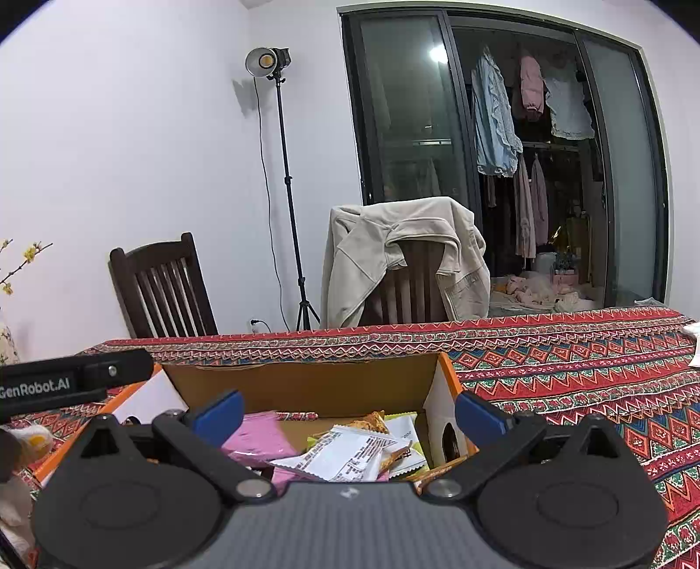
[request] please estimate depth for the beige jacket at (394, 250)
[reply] 41.7 in
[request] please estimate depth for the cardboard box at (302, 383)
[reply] 12.9 in
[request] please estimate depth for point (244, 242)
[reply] 58.3 in
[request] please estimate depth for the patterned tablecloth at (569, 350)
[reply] 15.4 in
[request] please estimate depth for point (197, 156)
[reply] 44.0 in
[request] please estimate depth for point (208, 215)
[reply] 47.5 in
